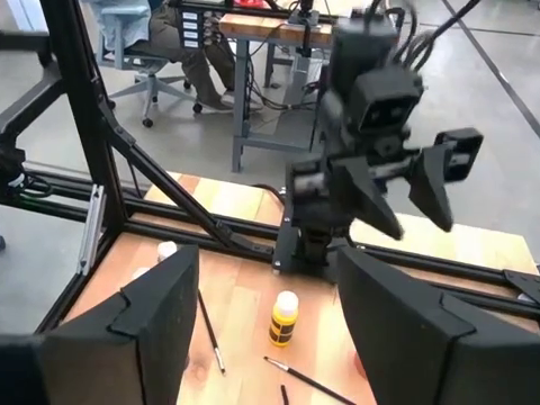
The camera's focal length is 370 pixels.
Next: depth of the yellow bottle at (281, 318) minus depth of pixel (413, 90). -> approx. 16.1 centimeters
Camera distance of the brush at (212, 333)? -> approx. 53.4 centimeters
What distance is pixel (284, 332) from the camera at? -> approx. 50.8 centimeters
Check which of pixel (218, 327) and pixel (340, 134) is farther from the camera. -> pixel (218, 327)
How much farther from the camera is pixel (424, 23) than pixel (512, 306)? -> approx. 381.0 centimeters
Depth of pixel (262, 125) from the viewer? -> approx. 215.5 centimeters
Taking depth into account, what's the distance between the yellow bottle at (281, 318) and the brush at (212, 333)? -> approx. 11.9 centimeters
